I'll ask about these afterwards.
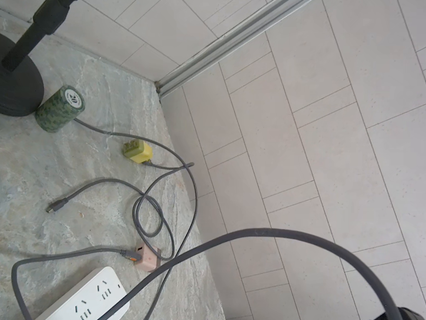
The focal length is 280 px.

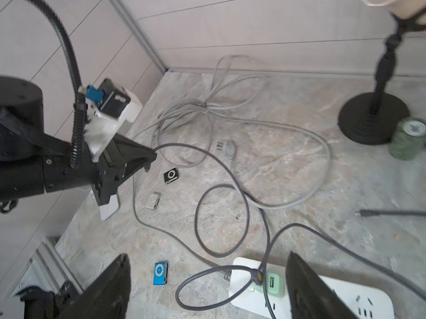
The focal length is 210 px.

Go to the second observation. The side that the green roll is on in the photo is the right.
